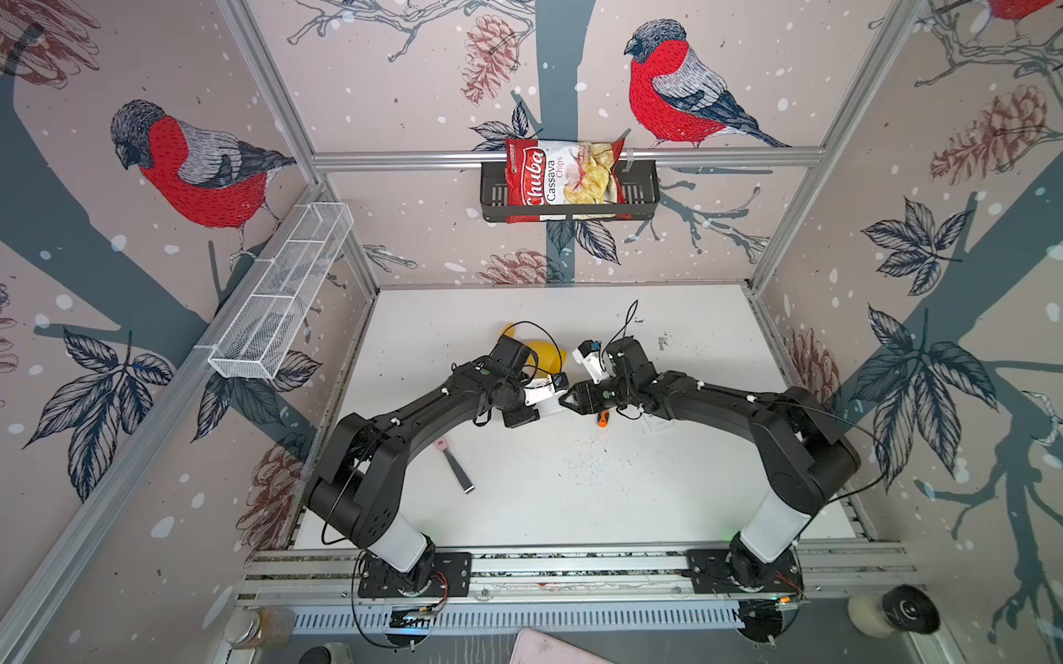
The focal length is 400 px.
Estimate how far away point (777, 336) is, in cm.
117.0
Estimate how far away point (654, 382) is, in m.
0.706
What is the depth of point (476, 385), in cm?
62.6
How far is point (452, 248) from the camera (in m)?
1.173
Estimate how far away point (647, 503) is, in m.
0.832
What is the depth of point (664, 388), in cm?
67.2
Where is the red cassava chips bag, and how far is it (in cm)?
(545, 178), 88.4 cm
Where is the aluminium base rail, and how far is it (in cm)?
(887, 567), 76.3 cm
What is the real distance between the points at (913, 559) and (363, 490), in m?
0.989
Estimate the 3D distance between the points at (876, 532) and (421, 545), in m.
0.910
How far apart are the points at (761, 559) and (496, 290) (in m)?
0.918
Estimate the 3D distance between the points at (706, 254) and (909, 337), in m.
0.552
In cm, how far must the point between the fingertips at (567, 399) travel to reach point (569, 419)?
7.9
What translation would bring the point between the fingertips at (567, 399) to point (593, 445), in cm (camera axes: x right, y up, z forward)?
6.1, -10.6, 1.6
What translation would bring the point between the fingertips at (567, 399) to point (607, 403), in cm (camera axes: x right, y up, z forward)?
7.5, 1.3, -9.8
